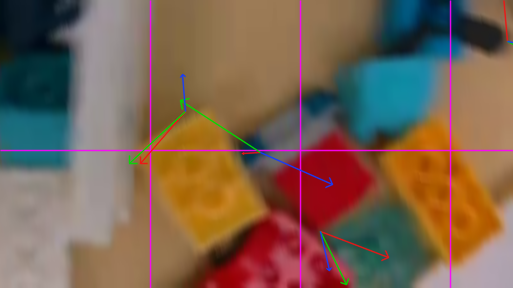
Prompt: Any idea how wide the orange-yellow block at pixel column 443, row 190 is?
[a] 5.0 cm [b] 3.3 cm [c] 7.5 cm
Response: b

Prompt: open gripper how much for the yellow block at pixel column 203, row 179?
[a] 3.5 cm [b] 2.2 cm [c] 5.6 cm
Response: a

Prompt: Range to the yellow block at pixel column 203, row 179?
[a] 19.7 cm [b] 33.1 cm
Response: a

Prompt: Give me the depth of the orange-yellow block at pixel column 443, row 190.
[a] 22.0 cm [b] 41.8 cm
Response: a

